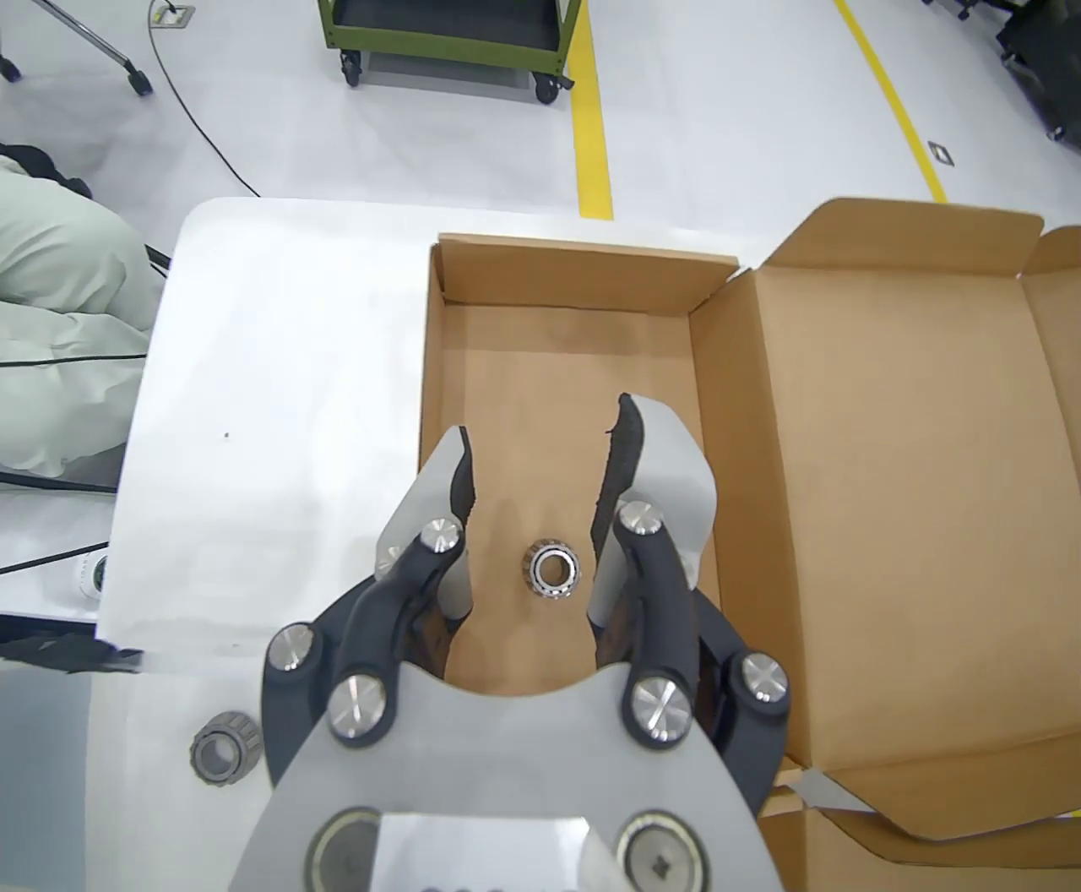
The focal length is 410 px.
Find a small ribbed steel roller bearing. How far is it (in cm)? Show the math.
Pixel: (551, 570)
Edges: (546, 539), (558, 599)
Size in pixels = √((558 - 546)² + (599 - 539)²) = 61 px
Real size ≈ 3.9 cm
Distance = focal length · real size / size in pixels = 410 · 3.9 / 61 = 26.2 cm
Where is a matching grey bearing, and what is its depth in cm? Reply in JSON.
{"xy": [221, 749], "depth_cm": 21.8}
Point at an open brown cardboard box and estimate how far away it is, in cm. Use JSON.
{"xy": [581, 271], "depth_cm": 27.3}
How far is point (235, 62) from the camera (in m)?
1.039
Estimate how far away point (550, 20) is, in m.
1.044
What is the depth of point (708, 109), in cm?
126.4
